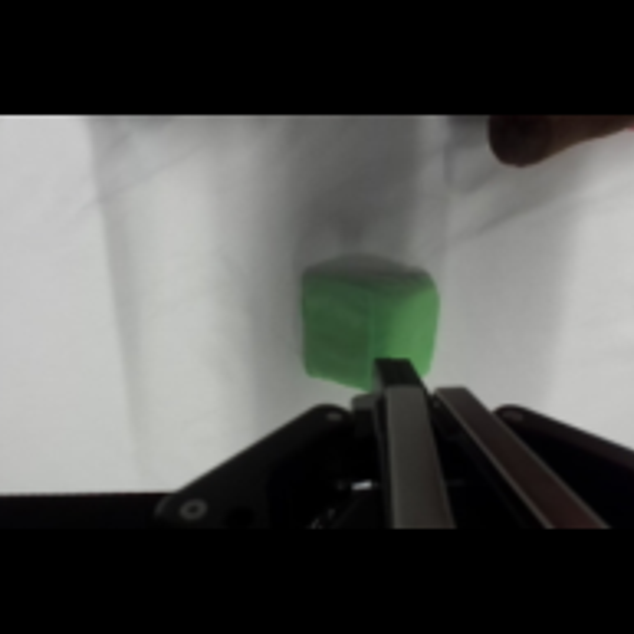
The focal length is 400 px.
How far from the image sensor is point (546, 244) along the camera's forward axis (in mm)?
295

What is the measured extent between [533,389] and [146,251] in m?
0.322

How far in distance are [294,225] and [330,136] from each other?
6.3 centimetres

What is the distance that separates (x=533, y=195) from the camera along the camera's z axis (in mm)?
286

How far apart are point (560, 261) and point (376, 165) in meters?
0.156

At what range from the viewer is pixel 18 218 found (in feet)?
0.912

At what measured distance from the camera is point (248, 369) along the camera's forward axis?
1.028ft

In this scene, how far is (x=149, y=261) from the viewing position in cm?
28.9

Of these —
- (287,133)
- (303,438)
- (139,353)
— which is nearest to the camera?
(303,438)

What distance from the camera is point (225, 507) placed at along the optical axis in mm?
78

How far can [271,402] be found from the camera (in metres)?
0.322

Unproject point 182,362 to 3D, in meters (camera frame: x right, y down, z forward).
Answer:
(-0.105, 0.036, 0.310)

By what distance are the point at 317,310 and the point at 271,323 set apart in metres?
0.049

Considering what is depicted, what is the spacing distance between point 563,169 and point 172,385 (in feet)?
1.084

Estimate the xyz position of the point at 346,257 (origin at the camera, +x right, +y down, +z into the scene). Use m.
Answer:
(0.022, -0.043, 0.293)

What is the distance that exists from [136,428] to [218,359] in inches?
3.65

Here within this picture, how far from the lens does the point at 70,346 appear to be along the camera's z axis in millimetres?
303

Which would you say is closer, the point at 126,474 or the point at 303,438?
the point at 303,438

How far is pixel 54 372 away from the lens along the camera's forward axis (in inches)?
12.15

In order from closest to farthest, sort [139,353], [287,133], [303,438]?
1. [303,438]
2. [287,133]
3. [139,353]

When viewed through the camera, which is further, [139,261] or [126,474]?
[126,474]

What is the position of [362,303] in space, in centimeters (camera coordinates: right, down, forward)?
(3.0, -0.8, 25.7)

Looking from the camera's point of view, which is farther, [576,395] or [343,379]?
[576,395]
